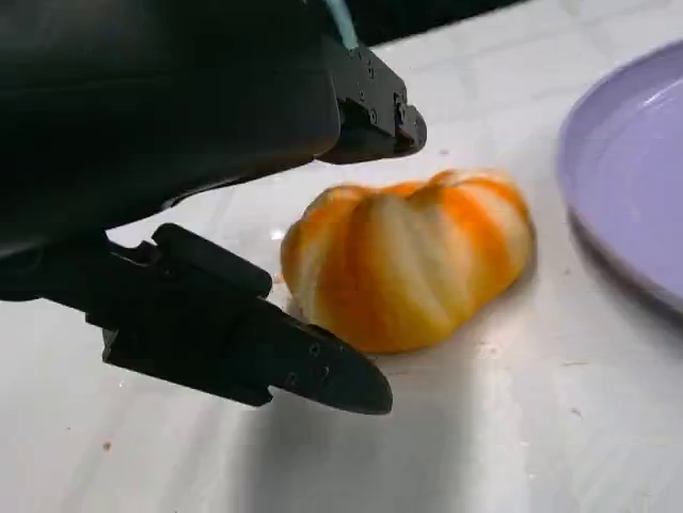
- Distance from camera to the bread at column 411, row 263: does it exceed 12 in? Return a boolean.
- false
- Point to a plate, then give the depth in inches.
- column 631, row 183, 6.9 in
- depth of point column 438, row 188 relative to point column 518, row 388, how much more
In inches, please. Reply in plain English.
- From the camera, point column 438, row 188 is more distant than point column 518, row 388 by 0.9 in.
